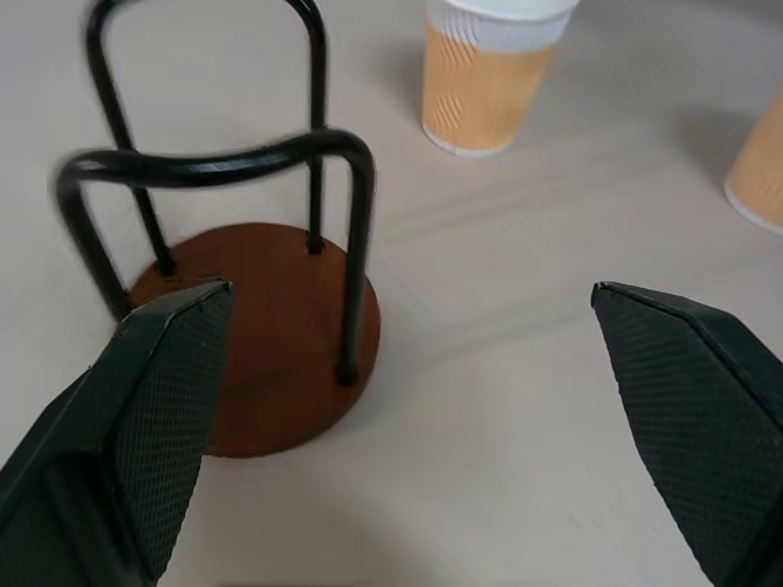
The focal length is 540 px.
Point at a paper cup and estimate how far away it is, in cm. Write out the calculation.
Position in the image: (473, 30)
Edge pixels: (425, 51), (551, 54)
Apparent size = sqrt((551 - 425)**2 + (54 - 51)**2) = 126 px
Physical size ~ 6.1 cm
Depth = focal length * physical size / apparent size = 540 * 6.1 / 126 = 26.1 cm
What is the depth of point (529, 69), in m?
0.262
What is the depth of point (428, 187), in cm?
28.9
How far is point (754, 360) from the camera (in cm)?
6.9
